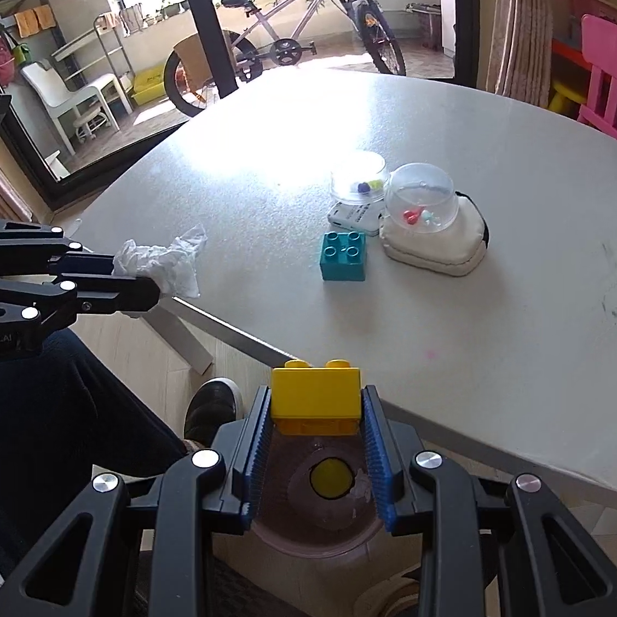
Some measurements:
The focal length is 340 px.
camera proximity the tissue at column 169, row 266 vs the yellow toy brick at column 312, row 399 - the yellow toy brick
width of the yellow toy brick at column 312, row 399 - 32 mm
